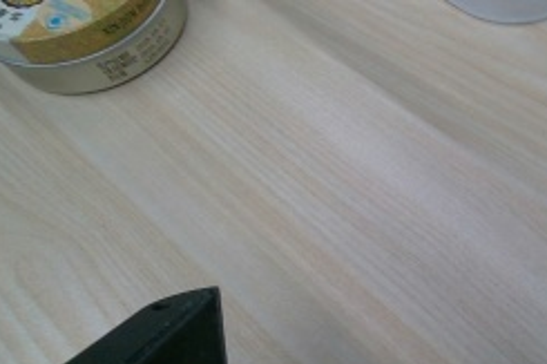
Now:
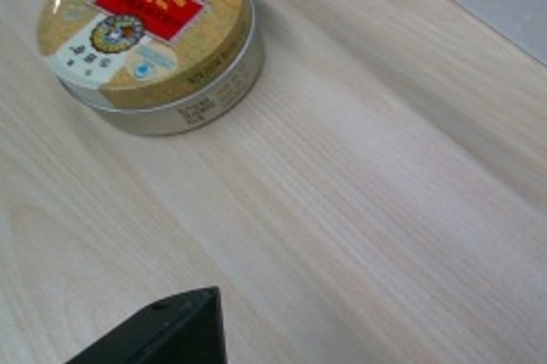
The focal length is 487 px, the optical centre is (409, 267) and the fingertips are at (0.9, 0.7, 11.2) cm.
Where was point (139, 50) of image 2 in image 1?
[51, 3]
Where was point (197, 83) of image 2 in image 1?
[114, 35]
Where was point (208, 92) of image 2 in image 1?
[127, 45]
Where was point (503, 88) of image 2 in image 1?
[421, 32]
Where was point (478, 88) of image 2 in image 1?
[398, 34]
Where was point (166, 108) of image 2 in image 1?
[83, 61]
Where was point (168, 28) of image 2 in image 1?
out of view
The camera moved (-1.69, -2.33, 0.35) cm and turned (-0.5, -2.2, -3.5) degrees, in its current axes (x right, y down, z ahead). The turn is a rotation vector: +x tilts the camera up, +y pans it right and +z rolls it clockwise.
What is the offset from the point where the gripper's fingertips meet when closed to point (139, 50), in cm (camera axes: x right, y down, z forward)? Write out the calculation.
In image 1: (51, 3)
Lens distortion: small
Without the rotation = (51, 3) rotated by (0.5, 2.2, 3.5) degrees = (94, -16)
Disparity in y = -16 - 50 = -66 px
Pixels from centre = -16 - 267 = -283 px
Depth = (focal length * move down - pixels from centre * move ahead) / disparity = (487 * (-2.33) - (-283) * 0.35) / (-66) = (-1134.71 - (-99.05)) / (-66) = -1035.66 / (-66) = 15.7 cm
Right of the camera ~ -8.9 cm
Down from the camera ~ -7.0 cm
Offset = (right, down, depth) - fingertips = (-8.9, -7.0, 15.7) - (0.9, 0.7, 11.2) = (-9.8, -7.7, 4.5) cm
Is that point where the fingertips would close? no
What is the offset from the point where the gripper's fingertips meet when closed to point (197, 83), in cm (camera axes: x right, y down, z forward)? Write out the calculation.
In image 1: (114, 35)
Lens distortion: small
Without the rotation = (114, 35) rotated by (0.5, 2.2, 3.5) degrees = (152, 18)
Disparity in y = 18 - 83 = -65 px
Pixels from centre = 18 - 267 = -249 px
Depth = (focal length * move down - pixels from centre * move ahead) / disparity = (487 * (-2.33) - (-249) * 0.35) / (-65) = (-1134.71 - (-87.15)) / (-65) = -1047.56 / (-65) = 16.1 cm
Right of the camera = (x - centre x) * depth / focal length = (197 - 409) * 16.1 / 487 = -7.0 cm
Down from the camera = (y - centre y) * depth / focal length = (83 - 267) * 16.1 / 487 = -6.1 cm
Offset = (right, down, depth) - fingertips = (-7.0, -6.1, 16.1) - (0.9, 0.7, 11.2) = (-7.9, -6.8, 4.9) cm
Is that point where the fingertips would close? no
